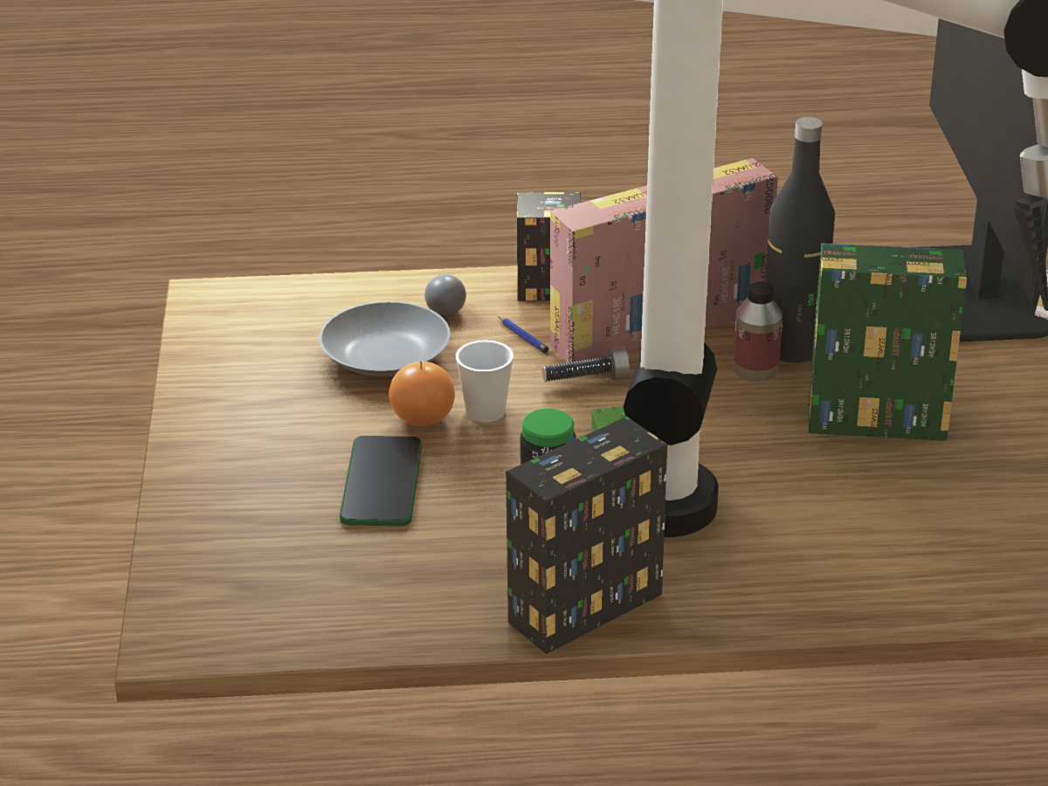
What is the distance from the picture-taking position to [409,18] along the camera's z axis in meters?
5.027

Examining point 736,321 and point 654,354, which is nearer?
point 654,354

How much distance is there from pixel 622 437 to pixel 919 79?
2799 millimetres

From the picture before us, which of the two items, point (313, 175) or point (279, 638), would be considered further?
point (313, 175)

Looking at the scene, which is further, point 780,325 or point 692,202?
point 780,325

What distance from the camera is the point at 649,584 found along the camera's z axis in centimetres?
222.4

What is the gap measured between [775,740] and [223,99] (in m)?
2.247

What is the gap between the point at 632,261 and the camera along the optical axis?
2569mm

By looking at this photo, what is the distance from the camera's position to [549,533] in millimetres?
2087

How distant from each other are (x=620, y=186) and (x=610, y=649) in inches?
89.30

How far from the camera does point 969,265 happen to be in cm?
274.5

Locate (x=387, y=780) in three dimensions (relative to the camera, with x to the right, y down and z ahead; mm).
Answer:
(-185, 524, 2937)

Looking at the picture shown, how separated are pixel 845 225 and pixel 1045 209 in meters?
1.822

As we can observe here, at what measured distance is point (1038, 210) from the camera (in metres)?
2.061

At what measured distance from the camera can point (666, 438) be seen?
7.426 ft

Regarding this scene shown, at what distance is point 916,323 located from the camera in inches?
94.17

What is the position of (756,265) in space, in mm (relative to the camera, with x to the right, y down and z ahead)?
(286, -157, 2666)

